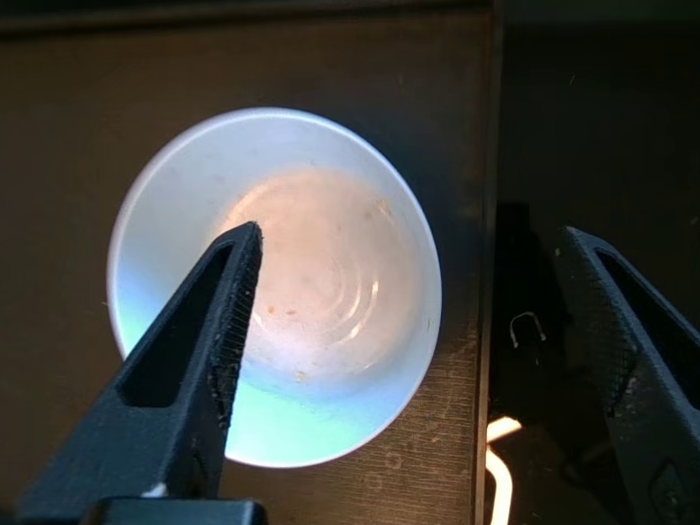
[INFO] depth to the dish seen at (x=334, y=295): 23.1 centimeters
[INFO] range to the point at (x=286, y=229): 23.4 centimeters
[INFO] farther from camera (the point at (x=173, y=15) vs the point at (x=549, y=65)): the point at (x=173, y=15)
[INFO] Euclidean the dish seen at (x=334, y=295)–the point at (x=336, y=446): 6.4 centimeters
[INFO] depth reading for the point at (x=400, y=64): 21.8 centimeters
[INFO] the point at (x=633, y=66) distance from lens: 20.1 centimeters
[INFO] distance camera to the point at (x=407, y=333): 21.2 centimeters
